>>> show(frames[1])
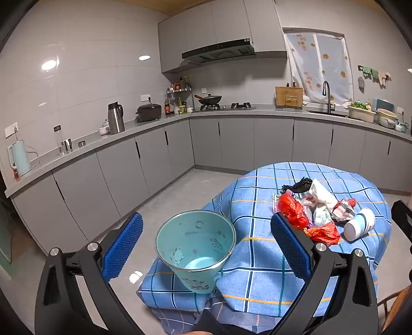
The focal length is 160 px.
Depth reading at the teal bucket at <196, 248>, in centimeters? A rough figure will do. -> 53 cm
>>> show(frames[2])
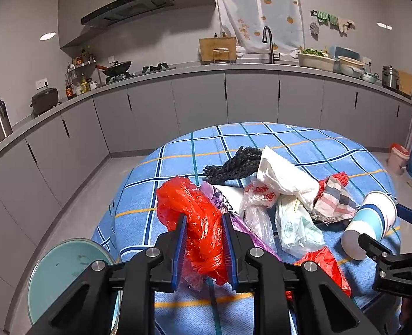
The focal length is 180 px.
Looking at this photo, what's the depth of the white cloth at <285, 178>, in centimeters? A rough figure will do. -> 21 cm
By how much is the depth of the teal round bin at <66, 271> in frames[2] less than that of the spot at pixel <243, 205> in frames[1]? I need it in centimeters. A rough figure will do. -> 23 cm
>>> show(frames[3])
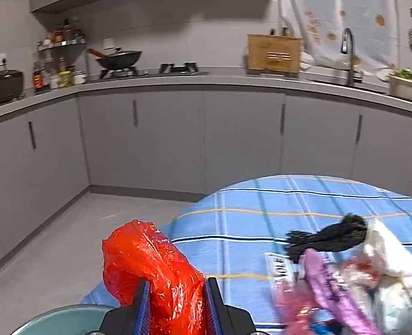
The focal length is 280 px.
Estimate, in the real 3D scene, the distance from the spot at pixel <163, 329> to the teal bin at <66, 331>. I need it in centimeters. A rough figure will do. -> 28 cm
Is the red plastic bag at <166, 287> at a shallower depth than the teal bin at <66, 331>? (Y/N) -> Y
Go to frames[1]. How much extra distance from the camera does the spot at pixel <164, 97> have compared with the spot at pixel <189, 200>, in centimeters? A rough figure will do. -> 62 cm
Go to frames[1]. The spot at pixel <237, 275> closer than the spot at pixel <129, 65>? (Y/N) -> Y
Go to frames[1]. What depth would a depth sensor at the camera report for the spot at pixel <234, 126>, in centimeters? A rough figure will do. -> 170 cm
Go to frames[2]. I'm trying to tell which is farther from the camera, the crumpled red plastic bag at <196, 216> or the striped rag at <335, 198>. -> the striped rag
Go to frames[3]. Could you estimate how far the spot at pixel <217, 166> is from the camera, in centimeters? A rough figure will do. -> 164 cm
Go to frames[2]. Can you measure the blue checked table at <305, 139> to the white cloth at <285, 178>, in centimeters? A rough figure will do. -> 29 cm
